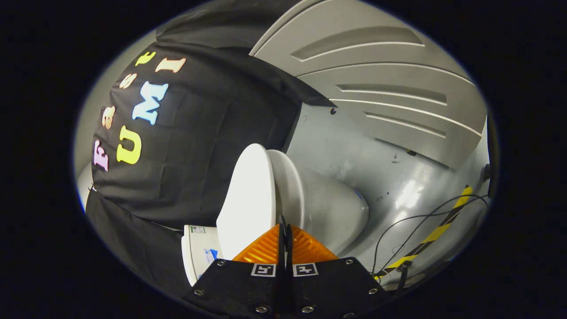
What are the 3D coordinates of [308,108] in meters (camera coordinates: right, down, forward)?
(0.164, -0.511, 1.045)

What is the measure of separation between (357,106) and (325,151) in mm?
469

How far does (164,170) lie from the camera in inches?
30.69

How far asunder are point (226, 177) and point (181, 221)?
1.914ft

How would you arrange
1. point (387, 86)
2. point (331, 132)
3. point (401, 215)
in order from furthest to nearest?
point (331, 132)
point (401, 215)
point (387, 86)

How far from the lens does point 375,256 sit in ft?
1.171

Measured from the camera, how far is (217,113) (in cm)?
86.3

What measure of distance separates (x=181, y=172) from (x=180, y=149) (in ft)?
0.630

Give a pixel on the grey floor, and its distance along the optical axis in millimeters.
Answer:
(376, 164), 508 millimeters

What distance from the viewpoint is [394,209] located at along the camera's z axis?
389mm

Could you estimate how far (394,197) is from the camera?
0.404 m

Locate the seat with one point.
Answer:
(290, 190)

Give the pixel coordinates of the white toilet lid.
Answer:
(248,199)

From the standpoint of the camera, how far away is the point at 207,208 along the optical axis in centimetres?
97.8

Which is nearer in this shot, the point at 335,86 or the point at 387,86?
the point at 387,86

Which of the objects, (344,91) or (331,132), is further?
(331,132)

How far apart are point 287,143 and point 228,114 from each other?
0.517 metres

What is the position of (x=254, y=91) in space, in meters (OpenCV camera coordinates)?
(-0.246, -0.620, 0.922)

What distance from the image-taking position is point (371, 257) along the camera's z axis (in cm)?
36.9

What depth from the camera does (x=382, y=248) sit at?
35.7 centimetres
